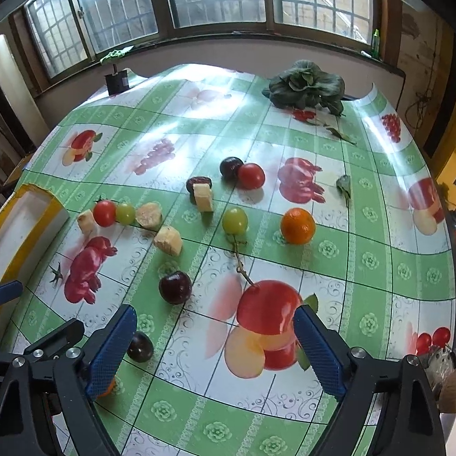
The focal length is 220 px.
Operator: If this photo were rotated 180 degrees, which would then sit nearer the top edge, the dark cherry at column 175, row 287 or the tomato at column 105, row 209?
Robot: the dark cherry
Operator: Is the tomato at column 105, row 209's pixel column index in the image higher than the green grape at column 234, row 222's?
Robot: no
Operator: If you cut the photo vertically between the green grape at column 234, row 222 and the tomato at column 105, row 209, would the tomato at column 105, row 209 be on the left-hand piece?
Robot: yes
Operator: If you crop this photo a little at a time from the top edge, which of the tomato at column 105, row 209 or the dark cherry at column 175, row 287 gets cut off first?
Robot: the tomato
